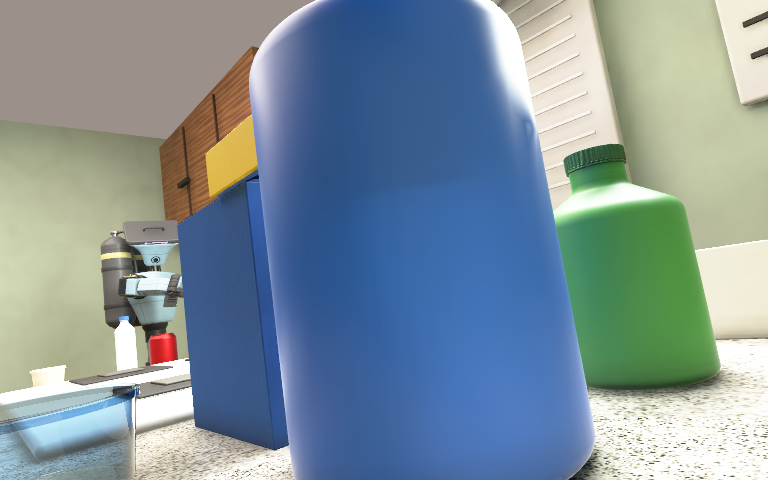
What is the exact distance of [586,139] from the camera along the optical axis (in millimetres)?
1639

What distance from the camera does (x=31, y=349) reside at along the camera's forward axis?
345.2cm

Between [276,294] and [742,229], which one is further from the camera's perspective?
[742,229]

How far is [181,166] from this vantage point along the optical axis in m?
3.820

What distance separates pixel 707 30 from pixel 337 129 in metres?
1.666

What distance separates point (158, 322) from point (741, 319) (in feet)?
8.164

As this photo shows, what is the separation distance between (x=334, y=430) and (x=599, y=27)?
1869mm

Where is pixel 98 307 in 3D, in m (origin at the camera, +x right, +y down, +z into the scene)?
(-2.337, 0.553, 3.785)

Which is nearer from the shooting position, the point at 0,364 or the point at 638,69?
the point at 638,69

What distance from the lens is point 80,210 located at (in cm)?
383.0

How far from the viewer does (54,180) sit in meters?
3.749

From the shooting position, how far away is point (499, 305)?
1.009 feet

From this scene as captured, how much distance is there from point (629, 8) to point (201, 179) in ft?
9.679

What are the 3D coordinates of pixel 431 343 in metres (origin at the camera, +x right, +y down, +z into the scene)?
(0.031, 0.066, 0.297)

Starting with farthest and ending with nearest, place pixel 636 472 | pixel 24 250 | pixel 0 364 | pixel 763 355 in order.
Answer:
pixel 24 250, pixel 0 364, pixel 763 355, pixel 636 472

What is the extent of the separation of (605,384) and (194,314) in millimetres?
547

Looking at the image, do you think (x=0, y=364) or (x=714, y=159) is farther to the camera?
(x=0, y=364)

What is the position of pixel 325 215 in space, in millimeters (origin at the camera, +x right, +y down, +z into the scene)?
(-41, -17, 324)

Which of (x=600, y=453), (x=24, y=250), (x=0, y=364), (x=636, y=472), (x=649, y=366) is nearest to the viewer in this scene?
(x=636, y=472)

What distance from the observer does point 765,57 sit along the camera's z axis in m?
1.336

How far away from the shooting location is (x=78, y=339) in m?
3.655

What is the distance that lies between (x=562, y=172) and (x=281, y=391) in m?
1.481

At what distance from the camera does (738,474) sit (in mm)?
300
